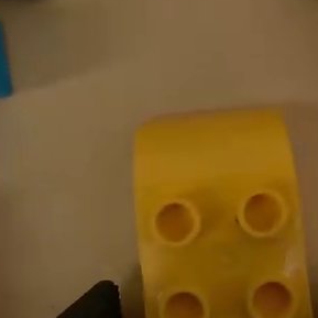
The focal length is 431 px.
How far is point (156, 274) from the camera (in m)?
0.081
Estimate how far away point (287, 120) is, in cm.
10.7
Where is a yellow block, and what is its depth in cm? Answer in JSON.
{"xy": [226, 263], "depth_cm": 8.0}
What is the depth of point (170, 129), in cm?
9.0
